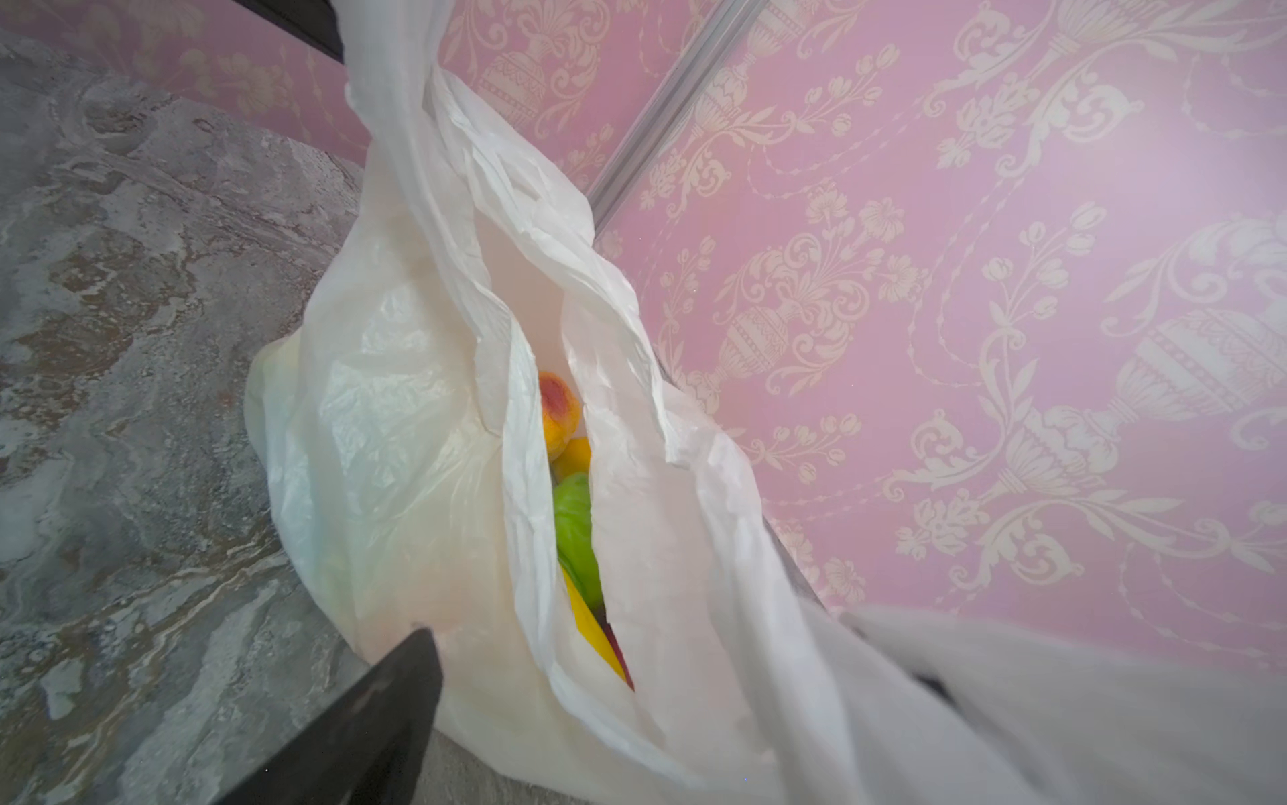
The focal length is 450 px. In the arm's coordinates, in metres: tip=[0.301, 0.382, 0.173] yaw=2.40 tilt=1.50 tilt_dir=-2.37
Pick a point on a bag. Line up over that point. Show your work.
Bag: pixel (386, 395)
Spot straight below the gripper: below the image
Offset right in the image ≈ -0.076 m
Offset up in the image ≈ 0.100 m
Image right, in the arm's axes = (cos(yaw), sin(yaw)) = (cos(2.40), sin(2.40)) = (-0.737, 0.675)
Image up, in the arm's axes = (-sin(yaw), cos(yaw)) = (-0.675, -0.737)
Move = offset right · image right + offset up · image up = -0.076 · (-0.737, 0.675) + 0.100 · (-0.675, -0.737) = (-0.011, -0.125) m
Goal = tip + move = (0.301, 0.382) + (-0.011, -0.125) = (0.290, 0.257) m
Length of the move = √((-0.011)² + (-0.125)²) = 0.125 m
Lined up to begin with (within 0.02 m)? 0.125 ≥ 0.02, so no
